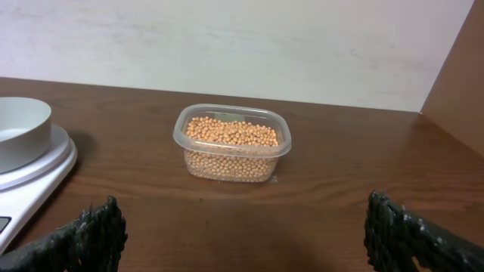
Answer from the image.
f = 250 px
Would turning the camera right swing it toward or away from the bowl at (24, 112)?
away from
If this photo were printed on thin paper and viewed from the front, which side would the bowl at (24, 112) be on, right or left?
left
